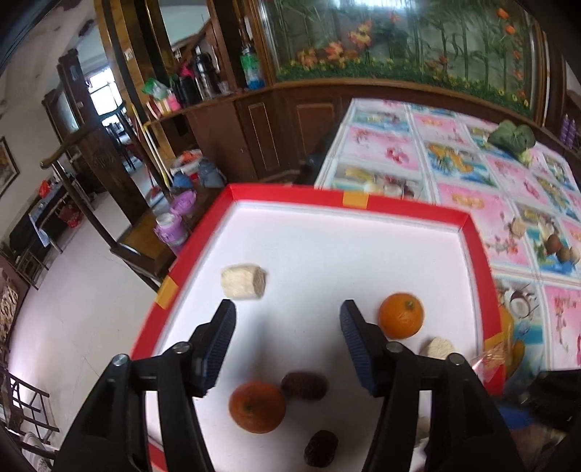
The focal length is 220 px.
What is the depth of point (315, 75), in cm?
101.7
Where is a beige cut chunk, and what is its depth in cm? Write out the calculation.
Location: (243, 281)
Edge pixels: (220, 281), (265, 280)
Apparent size = √((265 − 220)² + (281 − 280)²) = 45 px
Physical size ≈ 3.5 cm
Depth = focal length × physical size ÷ apparent size = 220 × 3.5 ÷ 45 = 17.1 cm
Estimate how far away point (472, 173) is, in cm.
25.6
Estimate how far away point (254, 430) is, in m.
0.091
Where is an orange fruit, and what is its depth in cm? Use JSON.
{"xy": [257, 405], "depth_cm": 9.6}
